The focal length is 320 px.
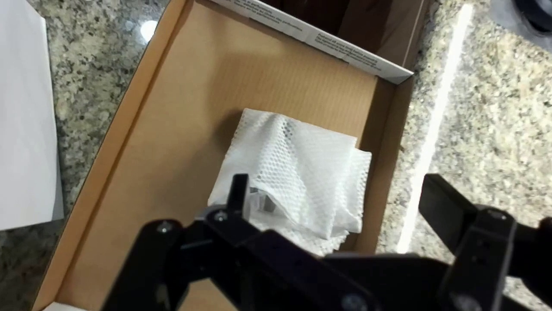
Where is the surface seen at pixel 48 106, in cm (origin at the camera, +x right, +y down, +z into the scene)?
(-24.7, -5.3, 34.0)

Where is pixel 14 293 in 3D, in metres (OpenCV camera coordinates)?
(-0.270, 0.141, 0.324)

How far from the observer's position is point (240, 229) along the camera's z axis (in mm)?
107

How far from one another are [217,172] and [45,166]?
0.176 meters

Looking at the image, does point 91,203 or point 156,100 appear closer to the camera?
point 91,203

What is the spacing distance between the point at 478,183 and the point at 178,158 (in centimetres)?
43.8

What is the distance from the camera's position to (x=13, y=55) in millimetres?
285

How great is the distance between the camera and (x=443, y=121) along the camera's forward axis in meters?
0.480

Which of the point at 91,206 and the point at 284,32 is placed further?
the point at 284,32

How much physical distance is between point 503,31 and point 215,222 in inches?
24.76

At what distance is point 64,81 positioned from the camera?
365 mm

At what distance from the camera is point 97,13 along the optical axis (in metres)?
0.385

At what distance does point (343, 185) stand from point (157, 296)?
0.295m

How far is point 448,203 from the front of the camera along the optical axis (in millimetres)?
133

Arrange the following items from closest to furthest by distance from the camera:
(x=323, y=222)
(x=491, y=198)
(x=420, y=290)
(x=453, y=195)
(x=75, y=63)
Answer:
(x=420, y=290), (x=453, y=195), (x=323, y=222), (x=75, y=63), (x=491, y=198)

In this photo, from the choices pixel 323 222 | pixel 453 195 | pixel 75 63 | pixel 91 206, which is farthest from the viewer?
pixel 75 63

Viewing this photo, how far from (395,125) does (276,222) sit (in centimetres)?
22.3

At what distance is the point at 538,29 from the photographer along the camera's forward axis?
30.67 inches

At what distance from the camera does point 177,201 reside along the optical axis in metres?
0.374

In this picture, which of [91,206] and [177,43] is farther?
[177,43]

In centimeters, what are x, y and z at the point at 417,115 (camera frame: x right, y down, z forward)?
(20.7, -6.1, 47.1)

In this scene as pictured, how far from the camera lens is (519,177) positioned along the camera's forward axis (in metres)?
0.501

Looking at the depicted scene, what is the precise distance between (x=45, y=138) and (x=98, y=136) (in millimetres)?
50
